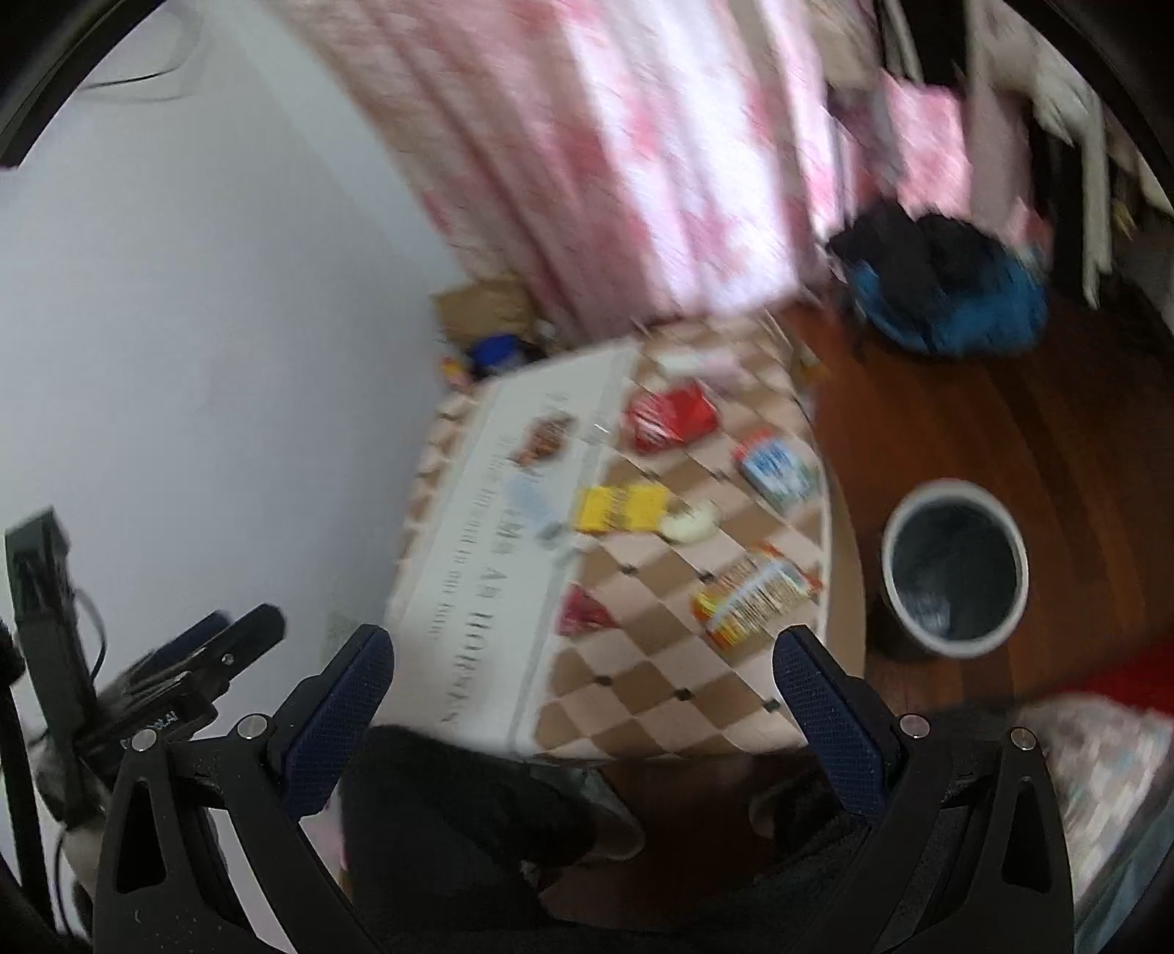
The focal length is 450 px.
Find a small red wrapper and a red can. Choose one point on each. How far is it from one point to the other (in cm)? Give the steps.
Small red wrapper: at (584, 611), depth: about 46.8 cm
Red can: at (672, 419), depth: about 50.0 cm
Difference across the image: about 23.1 cm
Depth difference = 50.0 - 46.8 = 3.2 cm
Straight-line distance = sqrt(difference across the image^2 + depth difference^2) = sqrt(23.1^2 + 3.2^2) = 23.3 cm
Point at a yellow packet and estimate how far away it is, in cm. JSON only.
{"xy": [621, 508], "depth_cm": 50.2}
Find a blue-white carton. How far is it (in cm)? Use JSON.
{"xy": [780, 464], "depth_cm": 42.9}
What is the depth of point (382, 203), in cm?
99.2
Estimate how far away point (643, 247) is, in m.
1.084
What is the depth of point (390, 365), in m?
1.087
